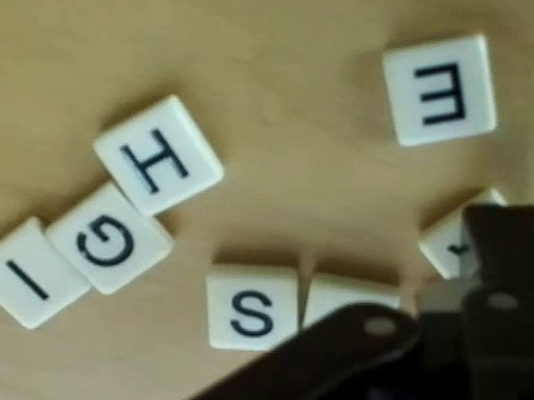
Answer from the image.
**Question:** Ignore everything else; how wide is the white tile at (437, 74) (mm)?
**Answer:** Approx. 19 millimeters.

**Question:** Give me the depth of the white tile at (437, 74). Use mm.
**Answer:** Approx. 159 millimeters.

